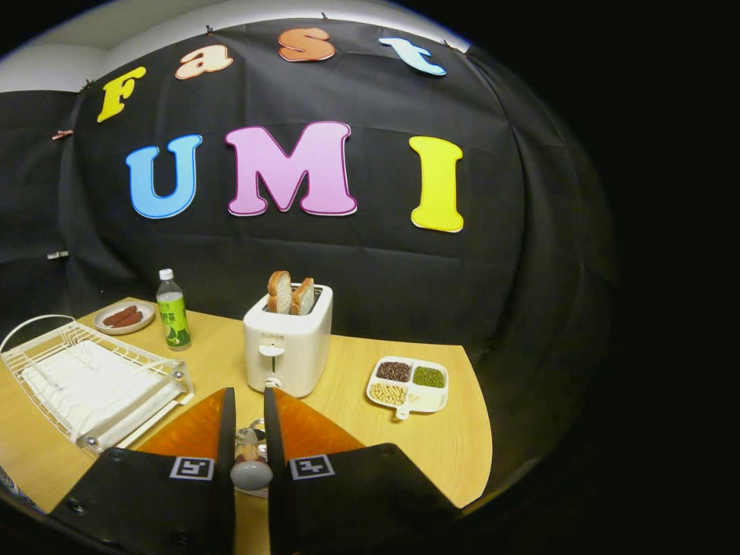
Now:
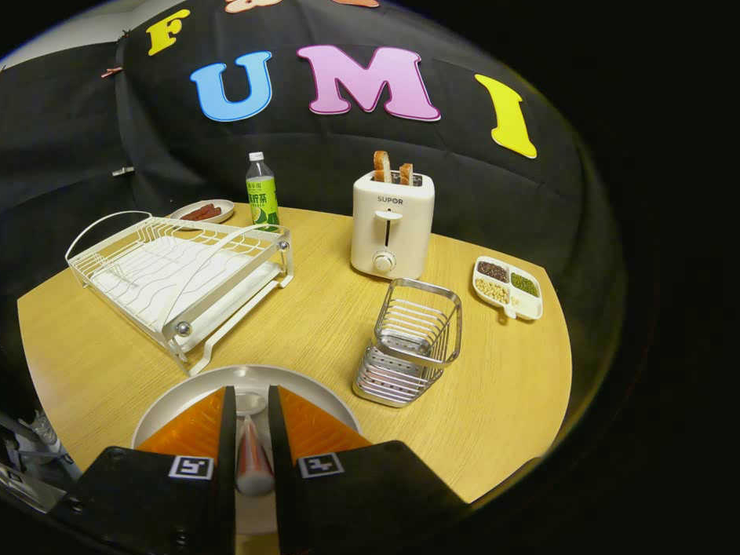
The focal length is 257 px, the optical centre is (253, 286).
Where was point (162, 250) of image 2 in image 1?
[84, 356]
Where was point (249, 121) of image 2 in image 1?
[172, 219]
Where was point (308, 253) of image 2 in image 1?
[212, 369]
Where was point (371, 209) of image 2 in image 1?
[256, 343]
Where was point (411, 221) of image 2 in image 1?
[295, 353]
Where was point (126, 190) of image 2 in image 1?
[61, 274]
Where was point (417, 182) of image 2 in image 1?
[311, 302]
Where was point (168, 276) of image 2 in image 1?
[87, 385]
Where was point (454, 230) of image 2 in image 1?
[363, 325]
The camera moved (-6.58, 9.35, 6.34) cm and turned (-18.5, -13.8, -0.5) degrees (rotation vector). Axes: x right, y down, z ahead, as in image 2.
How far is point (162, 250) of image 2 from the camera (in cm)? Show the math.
Match in image 1: (84, 356)
Lens distortion: too large to triangulate
Depth ≈ 54.9 cm
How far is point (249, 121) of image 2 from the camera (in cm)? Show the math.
Match in image 1: (172, 219)
Lens distortion: too large to triangulate
Depth ≈ 62.0 cm
